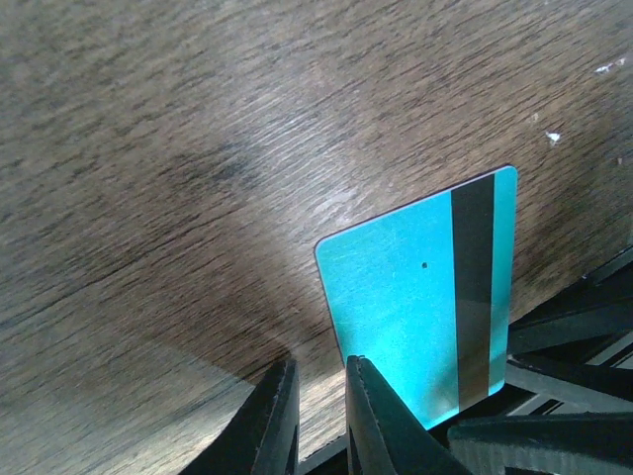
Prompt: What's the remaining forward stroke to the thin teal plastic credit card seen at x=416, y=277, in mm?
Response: 13 millimeters.

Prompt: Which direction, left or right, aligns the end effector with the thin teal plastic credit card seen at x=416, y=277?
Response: Right.

